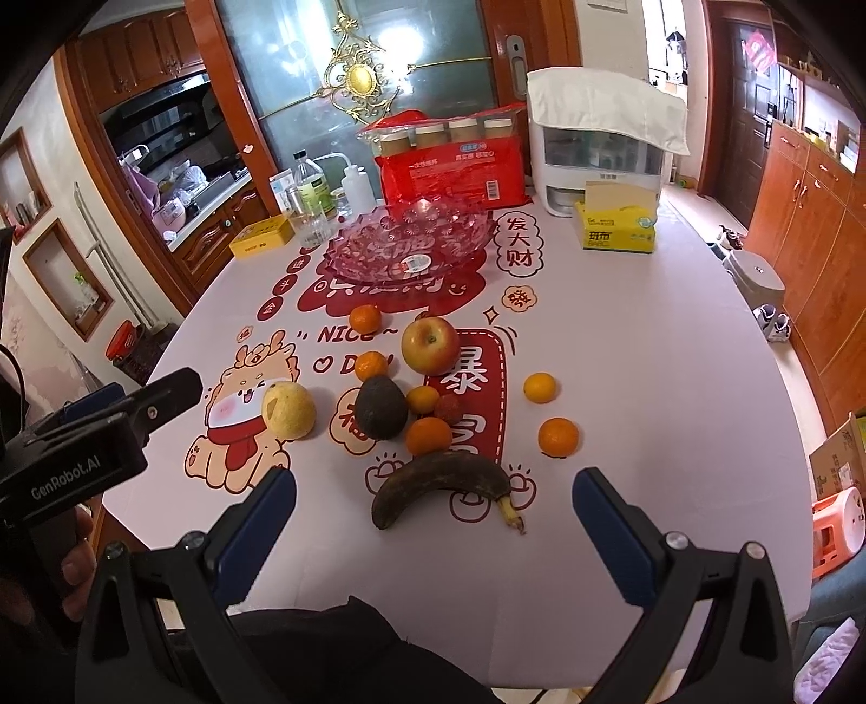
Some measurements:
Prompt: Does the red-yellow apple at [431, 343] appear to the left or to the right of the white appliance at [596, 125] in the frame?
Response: left

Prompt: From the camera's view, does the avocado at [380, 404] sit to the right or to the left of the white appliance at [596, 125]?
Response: left

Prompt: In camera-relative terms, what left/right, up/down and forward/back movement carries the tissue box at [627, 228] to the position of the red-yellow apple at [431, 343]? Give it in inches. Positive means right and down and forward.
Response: -12.4, 8.0, -2.9

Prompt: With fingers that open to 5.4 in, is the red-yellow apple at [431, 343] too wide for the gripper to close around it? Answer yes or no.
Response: No.

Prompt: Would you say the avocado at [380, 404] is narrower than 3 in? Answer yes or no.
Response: Yes.

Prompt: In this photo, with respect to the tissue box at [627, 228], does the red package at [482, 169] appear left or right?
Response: left

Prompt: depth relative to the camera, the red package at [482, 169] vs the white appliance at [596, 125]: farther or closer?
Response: farther

